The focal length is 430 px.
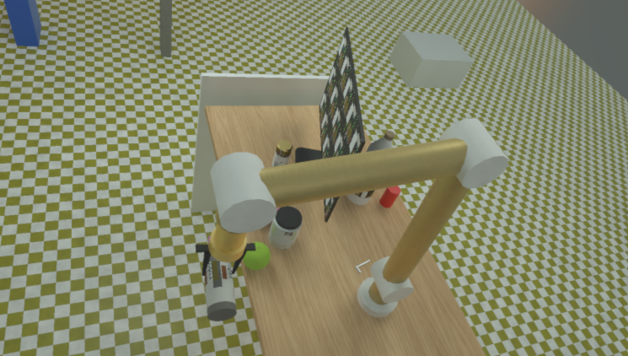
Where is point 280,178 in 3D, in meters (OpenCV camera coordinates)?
(-0.055, 0.001, 0.693)

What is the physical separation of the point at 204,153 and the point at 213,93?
1.145ft

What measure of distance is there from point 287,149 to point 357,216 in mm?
343

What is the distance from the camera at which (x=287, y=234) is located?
1.27m

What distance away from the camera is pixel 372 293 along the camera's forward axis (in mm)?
1248

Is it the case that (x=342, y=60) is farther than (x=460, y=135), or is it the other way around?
(x=342, y=60)

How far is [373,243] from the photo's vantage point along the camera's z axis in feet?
4.74

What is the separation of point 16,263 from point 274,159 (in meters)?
1.29

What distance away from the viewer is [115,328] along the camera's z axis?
1783 millimetres

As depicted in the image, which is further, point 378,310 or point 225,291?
point 378,310

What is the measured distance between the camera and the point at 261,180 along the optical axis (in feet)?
2.25

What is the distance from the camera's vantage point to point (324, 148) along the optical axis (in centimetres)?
152.2

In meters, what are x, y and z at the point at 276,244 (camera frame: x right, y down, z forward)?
(-0.114, 0.203, 1.311)

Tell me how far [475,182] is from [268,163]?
89.1 centimetres

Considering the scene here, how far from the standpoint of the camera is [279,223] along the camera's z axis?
4.110ft

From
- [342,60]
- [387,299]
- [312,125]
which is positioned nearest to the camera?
[387,299]

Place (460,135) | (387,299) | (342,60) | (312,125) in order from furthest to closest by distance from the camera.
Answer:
(312,125)
(342,60)
(387,299)
(460,135)

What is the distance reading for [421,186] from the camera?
9.404ft

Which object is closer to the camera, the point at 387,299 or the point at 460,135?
the point at 460,135

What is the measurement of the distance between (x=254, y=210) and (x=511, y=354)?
2.07 metres

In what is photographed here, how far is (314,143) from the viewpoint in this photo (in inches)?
66.85

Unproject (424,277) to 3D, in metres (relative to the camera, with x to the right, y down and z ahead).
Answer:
(0.363, 0.329, 1.404)

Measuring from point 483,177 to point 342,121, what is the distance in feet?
1.96
